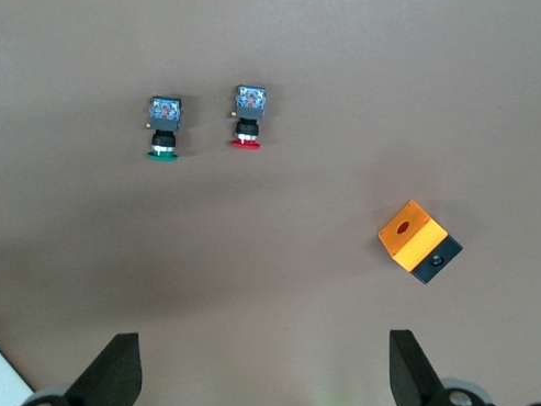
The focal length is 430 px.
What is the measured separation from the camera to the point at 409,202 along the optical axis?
59.6cm

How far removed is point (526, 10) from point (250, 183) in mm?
421

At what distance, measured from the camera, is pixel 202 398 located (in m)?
0.71

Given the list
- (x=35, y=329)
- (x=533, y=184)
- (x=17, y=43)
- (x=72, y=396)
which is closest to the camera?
(x=72, y=396)

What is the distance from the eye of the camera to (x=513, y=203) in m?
0.60

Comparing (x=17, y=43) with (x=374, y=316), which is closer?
(x=17, y=43)

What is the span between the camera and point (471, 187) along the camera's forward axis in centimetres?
59.3

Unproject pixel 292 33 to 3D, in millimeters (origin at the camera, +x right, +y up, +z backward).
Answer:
(27, 210, -515)

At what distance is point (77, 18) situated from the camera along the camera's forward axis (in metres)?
0.50

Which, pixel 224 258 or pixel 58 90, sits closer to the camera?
pixel 58 90

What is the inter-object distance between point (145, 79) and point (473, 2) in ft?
1.39

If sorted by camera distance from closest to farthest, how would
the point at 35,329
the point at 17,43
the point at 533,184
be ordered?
the point at 17,43 → the point at 533,184 → the point at 35,329

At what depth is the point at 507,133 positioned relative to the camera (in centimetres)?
56.7

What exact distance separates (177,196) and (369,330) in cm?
36.4

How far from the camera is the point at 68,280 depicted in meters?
0.62

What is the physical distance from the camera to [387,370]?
0.70 m

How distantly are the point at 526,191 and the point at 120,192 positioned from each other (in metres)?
0.58

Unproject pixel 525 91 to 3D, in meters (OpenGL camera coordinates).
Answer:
(0.345, 0.151, -0.547)

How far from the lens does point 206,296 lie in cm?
64.1

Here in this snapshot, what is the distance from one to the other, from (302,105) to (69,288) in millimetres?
420

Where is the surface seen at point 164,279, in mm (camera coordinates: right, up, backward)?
(-153, -110, -629)

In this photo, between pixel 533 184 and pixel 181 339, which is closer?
pixel 533 184

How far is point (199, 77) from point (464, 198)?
40.5cm
